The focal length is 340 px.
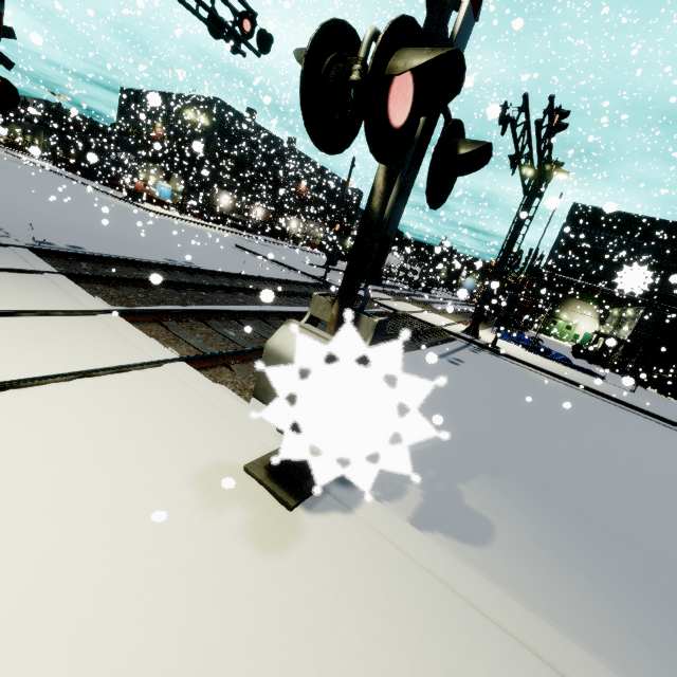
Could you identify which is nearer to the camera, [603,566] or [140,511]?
[140,511]

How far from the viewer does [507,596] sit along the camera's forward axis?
3.03 meters

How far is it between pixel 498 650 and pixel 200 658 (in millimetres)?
2176

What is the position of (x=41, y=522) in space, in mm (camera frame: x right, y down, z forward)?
(-2116, 1309, 2414)

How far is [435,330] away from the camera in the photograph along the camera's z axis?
55.8ft

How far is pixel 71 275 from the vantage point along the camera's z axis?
7492 millimetres

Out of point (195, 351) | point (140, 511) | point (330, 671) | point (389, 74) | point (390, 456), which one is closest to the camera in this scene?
point (390, 456)

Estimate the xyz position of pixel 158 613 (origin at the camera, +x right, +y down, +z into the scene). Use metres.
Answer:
(-1.13, 1.72, 2.12)

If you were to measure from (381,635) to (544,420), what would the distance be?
8728 millimetres

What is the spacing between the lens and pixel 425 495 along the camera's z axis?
4516 mm

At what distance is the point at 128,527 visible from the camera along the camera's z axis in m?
2.57

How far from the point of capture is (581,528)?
4.95 m

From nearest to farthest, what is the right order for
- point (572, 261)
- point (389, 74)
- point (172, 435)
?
1. point (389, 74)
2. point (172, 435)
3. point (572, 261)

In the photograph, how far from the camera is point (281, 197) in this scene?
59.1 metres

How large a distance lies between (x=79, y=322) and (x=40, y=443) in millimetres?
3175

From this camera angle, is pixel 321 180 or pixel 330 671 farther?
pixel 321 180

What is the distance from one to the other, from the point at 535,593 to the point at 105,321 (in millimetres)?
7152

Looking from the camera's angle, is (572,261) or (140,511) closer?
(140,511)

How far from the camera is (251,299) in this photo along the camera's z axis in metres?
11.6

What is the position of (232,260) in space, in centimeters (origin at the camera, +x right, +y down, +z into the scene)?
(-604, -441, 1922)

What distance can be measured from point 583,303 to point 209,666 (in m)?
47.4

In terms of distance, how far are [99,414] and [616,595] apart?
6.15 m

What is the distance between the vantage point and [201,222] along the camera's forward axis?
3634cm
